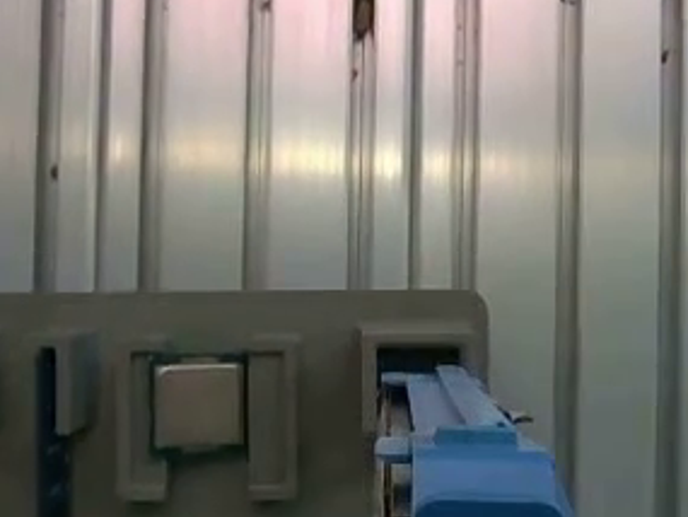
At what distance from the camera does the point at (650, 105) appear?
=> Maybe 367 millimetres.
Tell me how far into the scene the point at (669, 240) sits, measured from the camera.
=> Somewhere near 370 millimetres.
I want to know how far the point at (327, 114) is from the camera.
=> Roughly 370 millimetres from the viewpoint.
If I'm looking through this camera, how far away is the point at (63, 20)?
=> Looks like 379 millimetres.
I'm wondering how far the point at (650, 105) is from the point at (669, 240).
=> ~53 millimetres
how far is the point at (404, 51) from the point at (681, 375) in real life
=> I get 165 millimetres.
